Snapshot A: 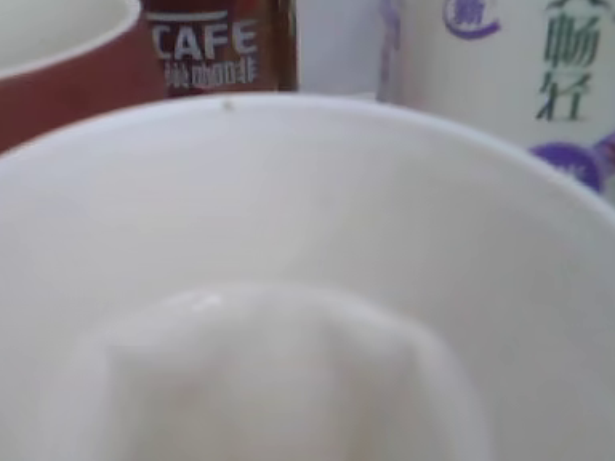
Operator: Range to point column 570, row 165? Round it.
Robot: approx. 0.15 m
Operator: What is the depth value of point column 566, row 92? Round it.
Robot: approx. 0.15 m
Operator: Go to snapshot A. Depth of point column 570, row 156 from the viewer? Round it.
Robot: approx. 0.15 m
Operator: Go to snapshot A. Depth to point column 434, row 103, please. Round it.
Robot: approx. 0.15 m
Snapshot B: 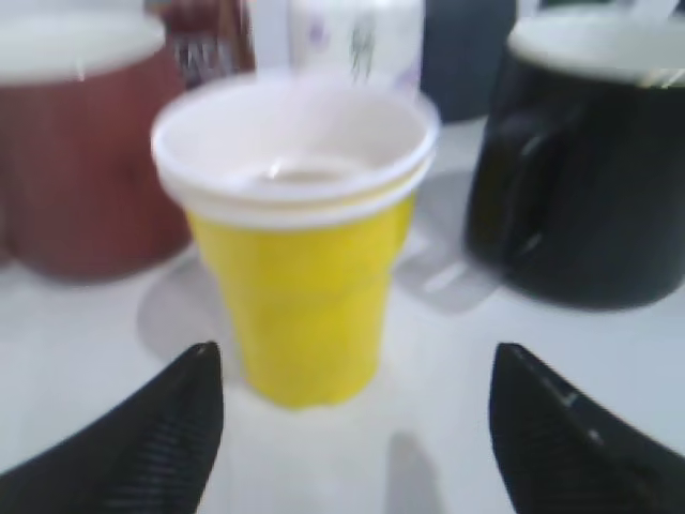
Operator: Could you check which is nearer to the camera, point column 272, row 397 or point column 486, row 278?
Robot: point column 272, row 397
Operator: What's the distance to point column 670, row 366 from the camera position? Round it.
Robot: approx. 0.19 m
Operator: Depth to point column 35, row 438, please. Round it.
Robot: approx. 0.17 m
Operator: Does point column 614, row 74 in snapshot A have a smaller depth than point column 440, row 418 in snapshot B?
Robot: yes
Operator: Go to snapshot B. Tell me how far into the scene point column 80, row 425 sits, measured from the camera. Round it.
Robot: approx. 0.18 m
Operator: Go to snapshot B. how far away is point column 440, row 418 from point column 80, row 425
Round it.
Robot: approx. 0.12 m
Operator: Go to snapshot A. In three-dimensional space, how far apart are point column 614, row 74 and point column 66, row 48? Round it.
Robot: approx. 0.10 m
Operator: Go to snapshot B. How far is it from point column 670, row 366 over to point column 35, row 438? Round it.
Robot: approx. 0.22 m
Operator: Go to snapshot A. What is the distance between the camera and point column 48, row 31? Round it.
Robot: approx. 0.16 m
